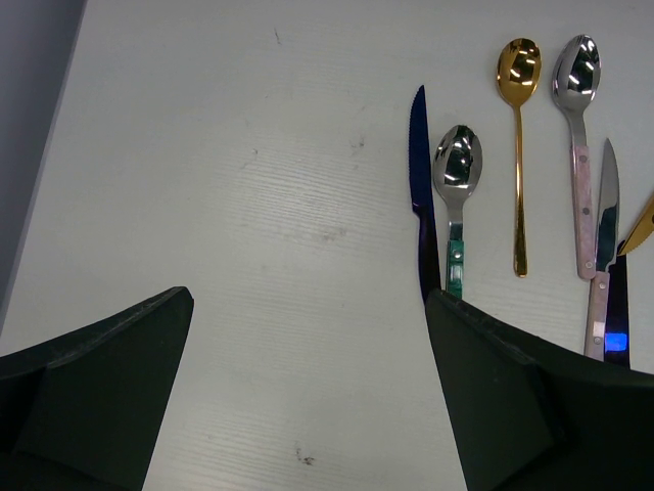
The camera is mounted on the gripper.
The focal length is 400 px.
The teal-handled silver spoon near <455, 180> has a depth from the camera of 332 millimeters.
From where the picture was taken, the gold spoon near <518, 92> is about 348 millimeters away.
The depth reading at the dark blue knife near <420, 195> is 347 millimeters.
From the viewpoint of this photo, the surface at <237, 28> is 376 millimeters away.
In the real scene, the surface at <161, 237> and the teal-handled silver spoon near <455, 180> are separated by 258 millimeters, point to point.
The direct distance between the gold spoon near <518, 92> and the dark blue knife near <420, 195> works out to 126 millimeters.
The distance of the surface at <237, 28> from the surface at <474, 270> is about 312 millimeters.
